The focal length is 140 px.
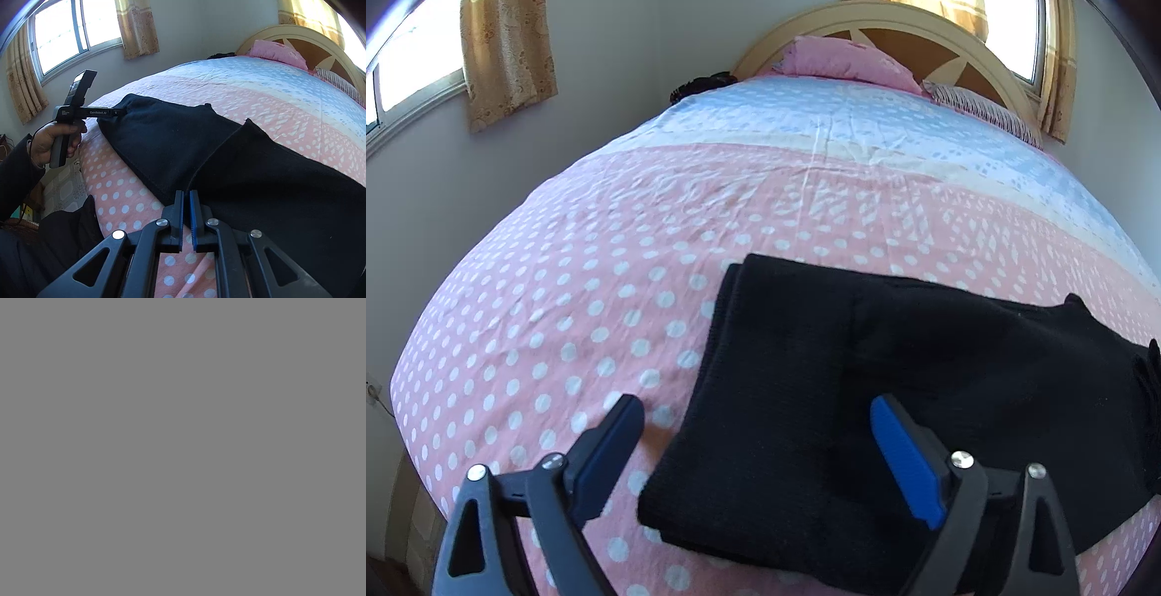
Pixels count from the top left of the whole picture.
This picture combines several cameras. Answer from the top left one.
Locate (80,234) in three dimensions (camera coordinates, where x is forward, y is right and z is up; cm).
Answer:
(12.3, -13.5, -9.9)

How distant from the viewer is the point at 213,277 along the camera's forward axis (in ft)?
0.28

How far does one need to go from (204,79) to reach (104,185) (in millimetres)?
436

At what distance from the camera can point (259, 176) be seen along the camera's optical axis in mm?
124

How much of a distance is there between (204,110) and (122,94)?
359 millimetres

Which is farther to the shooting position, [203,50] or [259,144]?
[203,50]

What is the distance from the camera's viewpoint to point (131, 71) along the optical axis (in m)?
1.17

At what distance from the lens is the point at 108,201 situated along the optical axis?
0.497 ft

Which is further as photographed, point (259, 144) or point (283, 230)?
point (259, 144)

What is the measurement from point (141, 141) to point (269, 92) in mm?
359

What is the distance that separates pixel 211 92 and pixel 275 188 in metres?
0.29

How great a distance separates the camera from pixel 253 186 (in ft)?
0.40

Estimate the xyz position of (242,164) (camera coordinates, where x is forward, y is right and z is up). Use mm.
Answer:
(134, 59, -6)

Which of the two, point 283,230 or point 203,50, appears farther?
point 203,50

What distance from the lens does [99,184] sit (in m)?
0.17

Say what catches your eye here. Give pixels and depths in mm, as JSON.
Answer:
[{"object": "pants", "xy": [174, 142], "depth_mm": 190}]

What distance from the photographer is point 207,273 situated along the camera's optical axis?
8.8 centimetres

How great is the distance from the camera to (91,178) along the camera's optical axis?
18.3 centimetres
